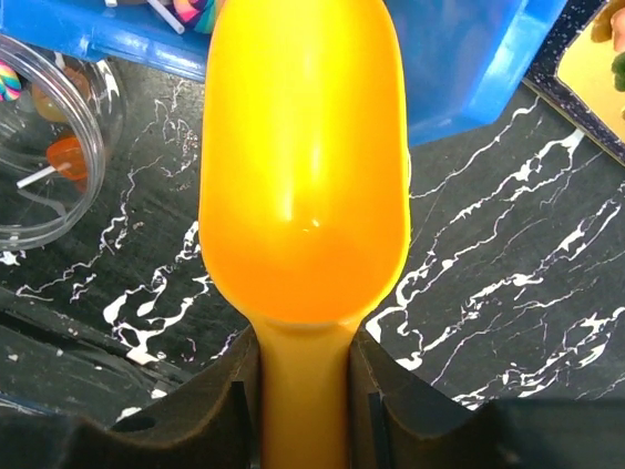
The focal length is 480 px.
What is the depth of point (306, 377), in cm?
11.8
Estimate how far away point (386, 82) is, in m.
0.141
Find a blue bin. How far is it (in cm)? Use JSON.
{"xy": [469, 39], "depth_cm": 12.7}
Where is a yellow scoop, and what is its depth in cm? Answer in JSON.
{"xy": [306, 157], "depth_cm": 15.0}
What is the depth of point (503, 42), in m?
0.115
